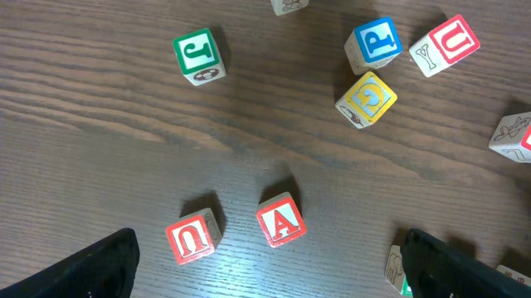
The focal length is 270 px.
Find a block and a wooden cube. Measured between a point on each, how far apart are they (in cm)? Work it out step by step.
Block: pixel (450, 41), depth ≈ 20.1 cm
Wooden cube: pixel (194, 234), depth ≈ 19.9 cm
Gap in the image plane ≈ 24.0 cm
Depth gap = 20.1 − 19.9 = 0.2 cm
Distance = √(gap in the image plane² + depth gap²) = √(24.0² + 0.2²) = 24.0 cm
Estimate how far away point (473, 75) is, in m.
0.229
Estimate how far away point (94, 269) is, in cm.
7.5
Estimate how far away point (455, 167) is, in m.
0.227
